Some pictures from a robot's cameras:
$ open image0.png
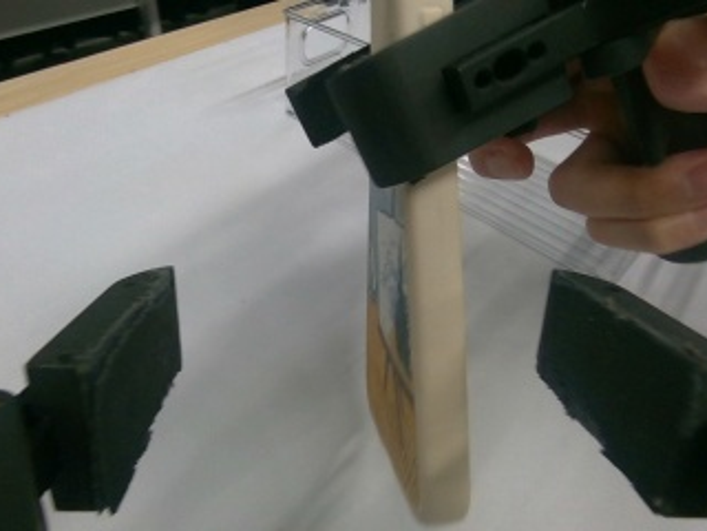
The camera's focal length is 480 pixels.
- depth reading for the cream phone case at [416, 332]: 11.2 centimeters.
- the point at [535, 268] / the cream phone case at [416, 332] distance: 18.5 centimeters.
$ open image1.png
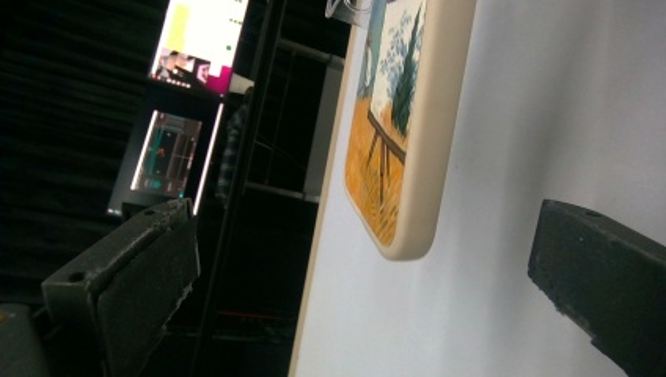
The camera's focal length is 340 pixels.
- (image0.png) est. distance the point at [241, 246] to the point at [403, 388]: 16.1 centimeters.
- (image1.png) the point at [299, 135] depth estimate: 179.8 centimeters.
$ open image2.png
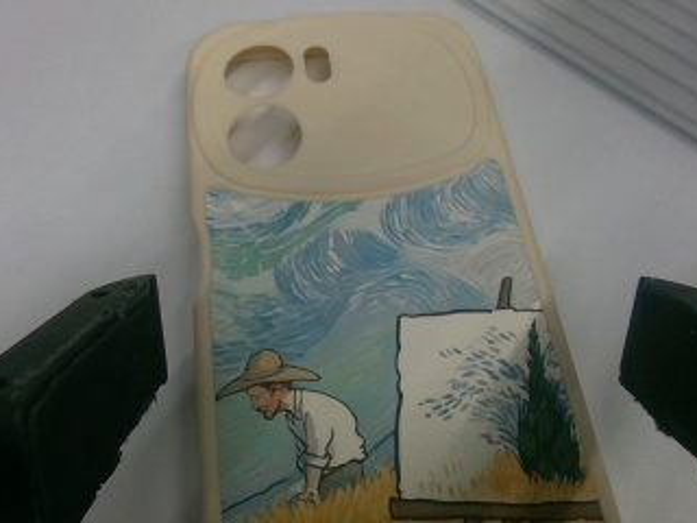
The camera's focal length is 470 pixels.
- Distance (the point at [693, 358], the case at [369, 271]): 6.1 centimeters.
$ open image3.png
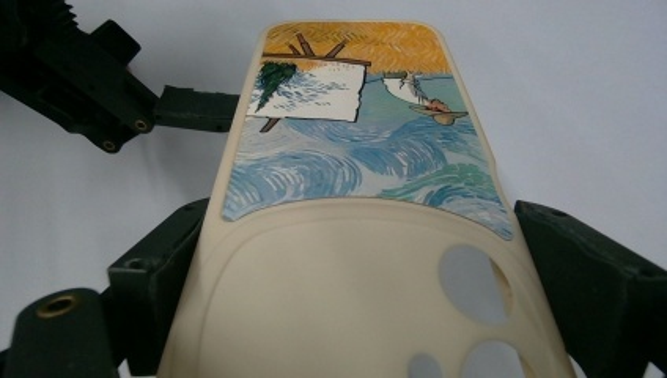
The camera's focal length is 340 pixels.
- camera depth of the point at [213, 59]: 27.4 centimeters.
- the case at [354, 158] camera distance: 8.6 centimeters.
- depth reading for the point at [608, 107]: 22.3 centimeters.
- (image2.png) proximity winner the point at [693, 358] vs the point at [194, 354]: The point at [693, 358].
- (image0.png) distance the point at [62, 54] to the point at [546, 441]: 177.3 centimeters.
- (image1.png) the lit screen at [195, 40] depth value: 155.1 centimeters.
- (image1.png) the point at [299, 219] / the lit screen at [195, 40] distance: 95.8 centimeters.
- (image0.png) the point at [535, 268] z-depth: 27.5 centimeters.
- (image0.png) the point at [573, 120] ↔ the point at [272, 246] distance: 15.6 centimeters.
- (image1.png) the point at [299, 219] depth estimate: 167.3 centimeters.
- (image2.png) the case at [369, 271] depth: 10.7 centimeters.
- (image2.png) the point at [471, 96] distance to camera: 12.8 centimeters.
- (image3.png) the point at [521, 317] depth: 7.0 centimeters.
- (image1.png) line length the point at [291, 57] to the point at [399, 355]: 178.9 centimeters.
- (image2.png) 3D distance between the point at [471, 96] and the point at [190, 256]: 8.5 centimeters.
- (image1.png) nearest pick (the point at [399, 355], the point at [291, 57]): The point at [399, 355].
